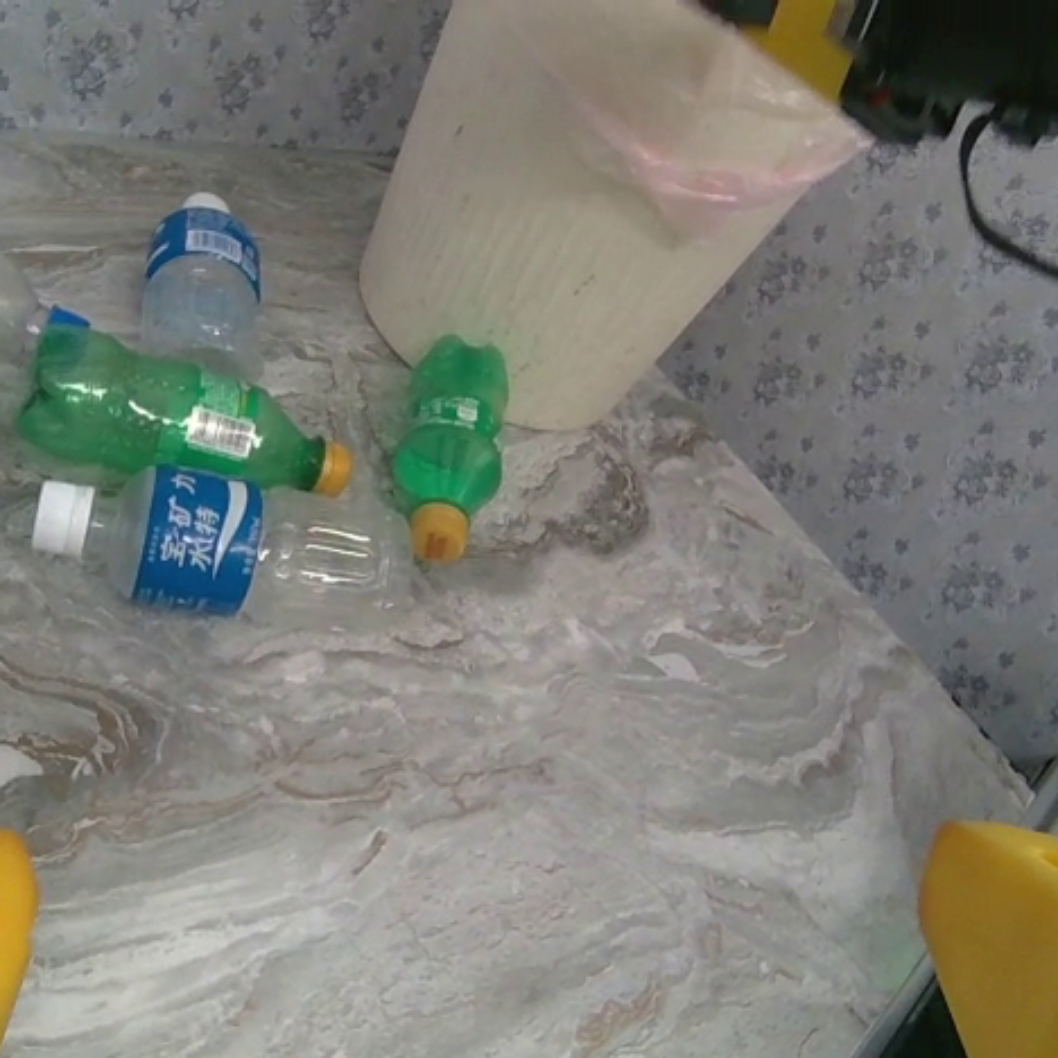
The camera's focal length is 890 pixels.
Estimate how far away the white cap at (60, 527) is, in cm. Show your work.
Actual size ~ 2.9 cm
Opposite edges: (56, 553), (69, 485)
Size in the image = sqrt((69 - 56)**2 + (553 - 485)**2) = 69 px
Distance from the camera = focal length * actual size / size in the image = 890 * 2.9 / 69 = 37.4 cm
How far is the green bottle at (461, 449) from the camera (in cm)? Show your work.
Actual size ~ 5.3 cm
Opposite edges: (402, 445), (499, 453)
Size in the image = sqrt((499 - 402)**2 + (453 - 445)**2) = 97 px
Distance from the camera = focal length * actual size / size in the image = 890 * 5.3 / 97 = 48.6 cm
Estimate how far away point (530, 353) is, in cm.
56.3
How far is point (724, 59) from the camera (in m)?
0.41
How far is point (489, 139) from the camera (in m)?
0.49
